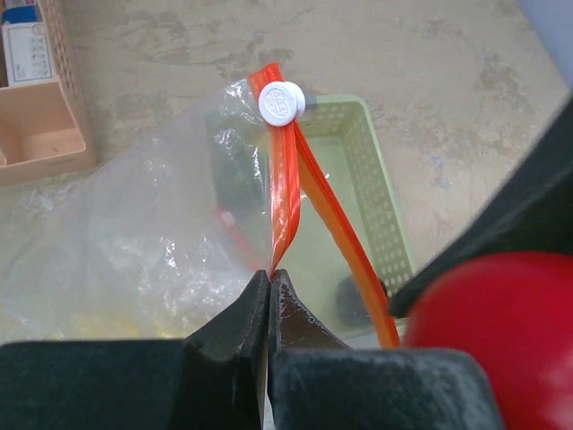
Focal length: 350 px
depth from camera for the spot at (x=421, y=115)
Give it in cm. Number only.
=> 56.2
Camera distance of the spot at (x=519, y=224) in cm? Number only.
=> 11.7
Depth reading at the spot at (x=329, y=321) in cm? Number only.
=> 43.4
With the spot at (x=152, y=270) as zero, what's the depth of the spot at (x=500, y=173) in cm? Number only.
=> 15.3
